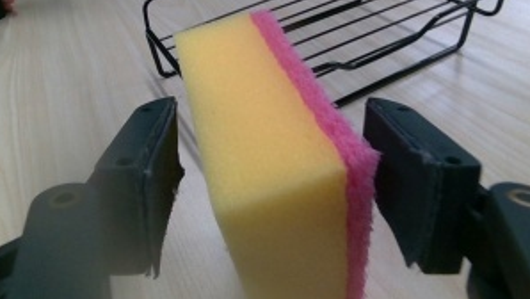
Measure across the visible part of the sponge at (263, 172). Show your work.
Physical size ≈ 3.1 cm
Endpoints: (207, 186), (369, 147)
Size in pixels = √((369 - 207)² + (186 - 147)²) = 167 px
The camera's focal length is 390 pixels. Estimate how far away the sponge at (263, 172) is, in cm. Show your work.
Depth = focal length · physical size / size in pixels = 390 · 3.1 / 167 = 7.2 cm
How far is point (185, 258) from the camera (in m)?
0.180
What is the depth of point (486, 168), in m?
0.195
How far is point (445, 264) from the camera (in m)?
0.075
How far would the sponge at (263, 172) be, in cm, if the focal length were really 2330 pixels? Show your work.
Depth = focal length · physical size / size in pixels = 2330 · 3.1 / 167 = 43.3 cm
